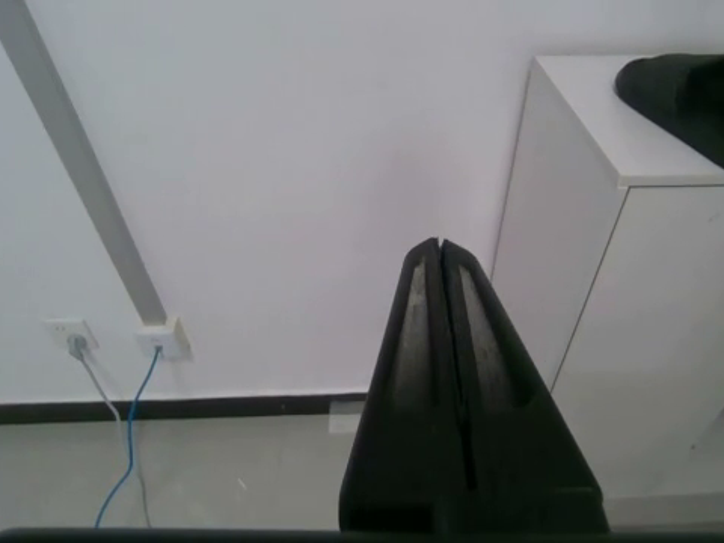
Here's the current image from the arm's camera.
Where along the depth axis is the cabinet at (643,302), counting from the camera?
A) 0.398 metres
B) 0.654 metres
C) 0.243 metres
A
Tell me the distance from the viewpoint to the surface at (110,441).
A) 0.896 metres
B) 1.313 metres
A
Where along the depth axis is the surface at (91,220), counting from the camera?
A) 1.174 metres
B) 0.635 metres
B
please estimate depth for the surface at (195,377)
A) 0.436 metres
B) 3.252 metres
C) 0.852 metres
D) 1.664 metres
C
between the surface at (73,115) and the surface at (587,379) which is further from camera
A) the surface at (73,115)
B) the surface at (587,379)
A
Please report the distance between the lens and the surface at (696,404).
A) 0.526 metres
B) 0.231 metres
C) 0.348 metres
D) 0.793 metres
A
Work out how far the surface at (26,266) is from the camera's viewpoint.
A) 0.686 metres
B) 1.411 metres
A
